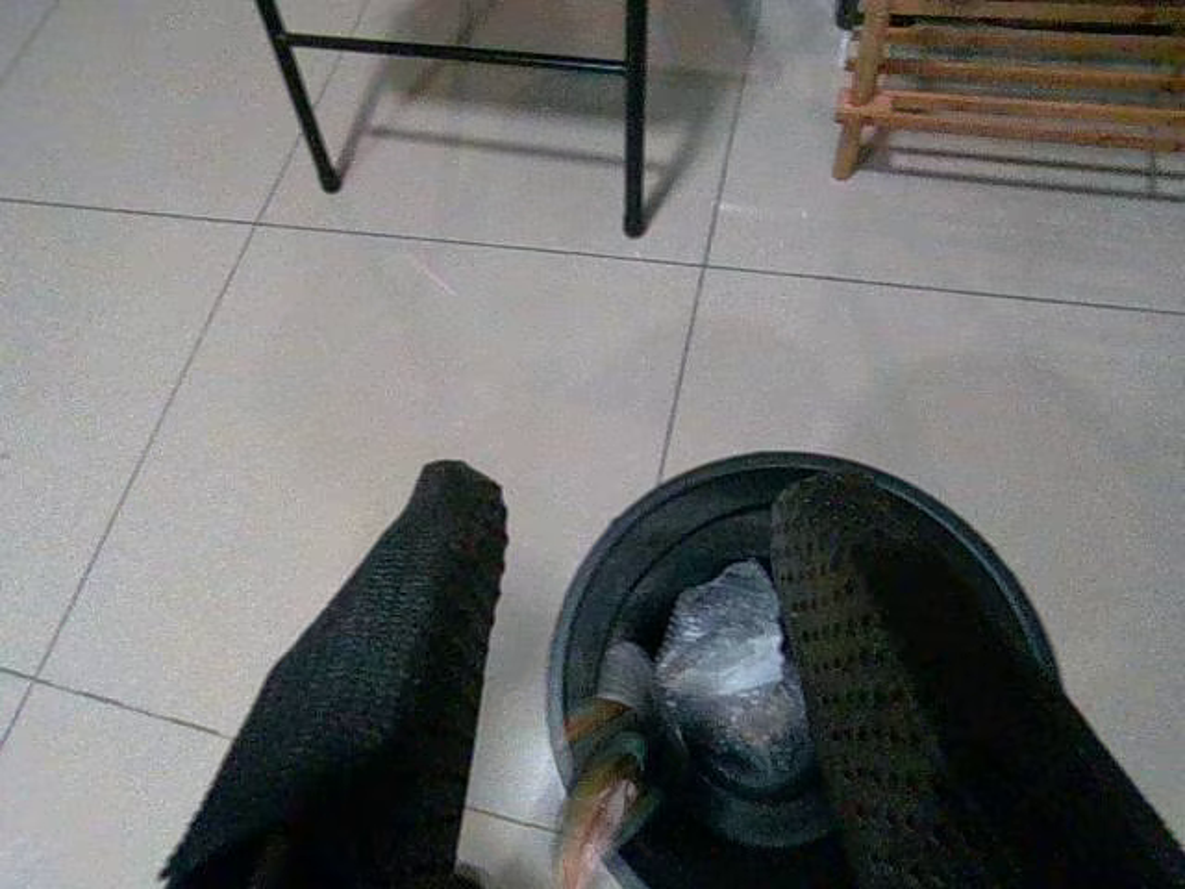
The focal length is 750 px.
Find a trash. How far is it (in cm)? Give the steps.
Position in the image: (730, 693)
Edges: (701, 586), (753, 790)
Span in pixels = √((753 - 701)² + (790 - 586)²) = 211 px
Physical span ≈ 16.2 cm
Distance = focal length × physical span / span in pixels = 750 × 16.2 / 211 = 57.6 cm
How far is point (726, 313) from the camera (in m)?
0.78
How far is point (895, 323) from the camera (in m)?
0.74
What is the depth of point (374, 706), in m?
0.06
